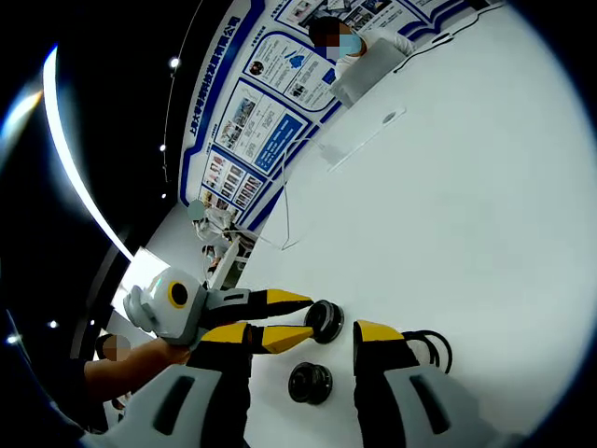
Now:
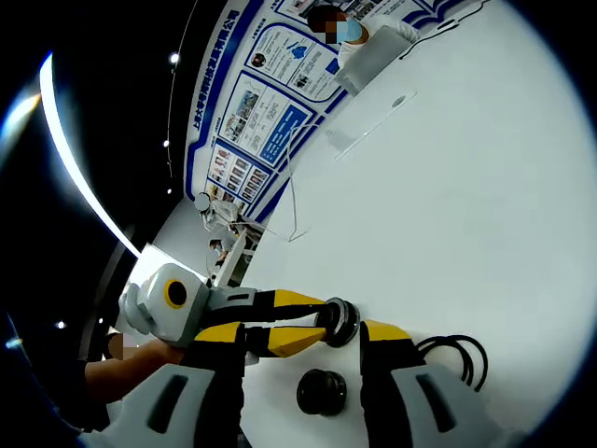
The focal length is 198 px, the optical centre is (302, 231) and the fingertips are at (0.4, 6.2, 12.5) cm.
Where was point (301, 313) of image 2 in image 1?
[290, 309]
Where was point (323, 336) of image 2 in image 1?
[311, 334]
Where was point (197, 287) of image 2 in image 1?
[196, 289]
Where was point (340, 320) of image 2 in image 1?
[326, 319]
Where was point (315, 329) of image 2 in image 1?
[305, 328]
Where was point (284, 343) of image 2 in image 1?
[276, 340]
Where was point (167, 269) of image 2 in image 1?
[170, 271]
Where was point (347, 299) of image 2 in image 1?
[333, 301]
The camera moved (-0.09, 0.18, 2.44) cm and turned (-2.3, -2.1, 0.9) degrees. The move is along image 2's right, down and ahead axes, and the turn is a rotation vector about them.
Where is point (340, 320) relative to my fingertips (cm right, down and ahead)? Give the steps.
Same point in image 1: (326, 319)
Lens distortion: too large to triangulate
Estimated depth ≈ 14.5 cm
Right of the camera ≈ 3.1 cm
Down from the camera ≈ 7.2 cm
From the fingertips = (right, down, depth) - fingertips = (3.1, 7.2, 14.5) - (0.4, 6.2, 12.5) = (2.7, 1.0, 2.0) cm
Would the fingertips close on that exact spot? no
